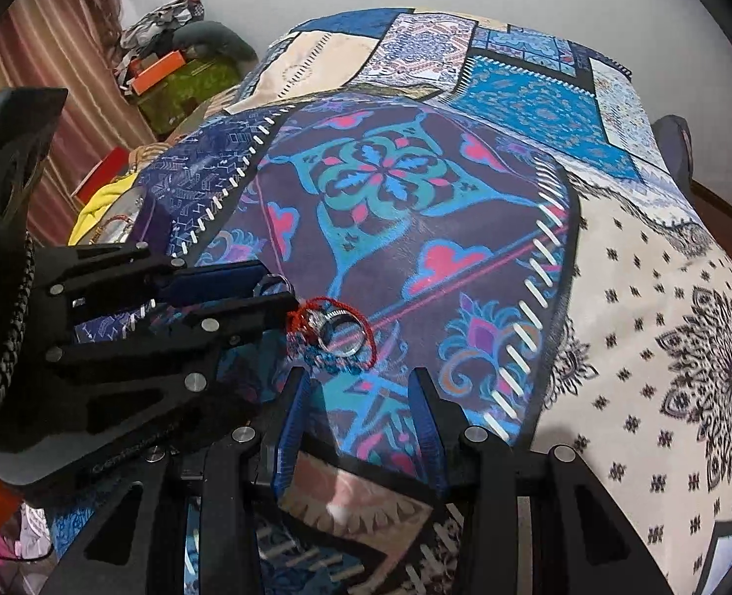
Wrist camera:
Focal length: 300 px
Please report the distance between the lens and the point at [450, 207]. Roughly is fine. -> Approx. 14 cm.
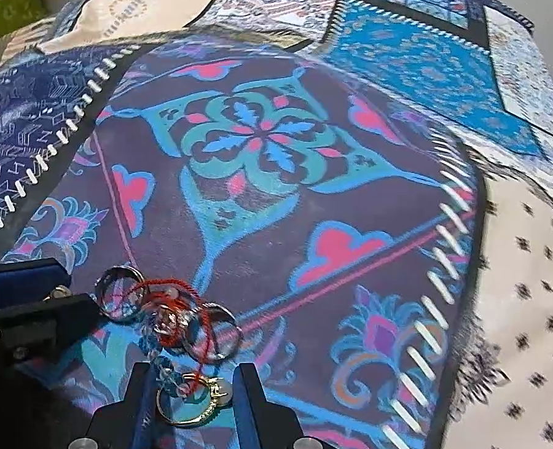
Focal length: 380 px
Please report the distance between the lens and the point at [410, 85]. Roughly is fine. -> Approx. 36 cm.
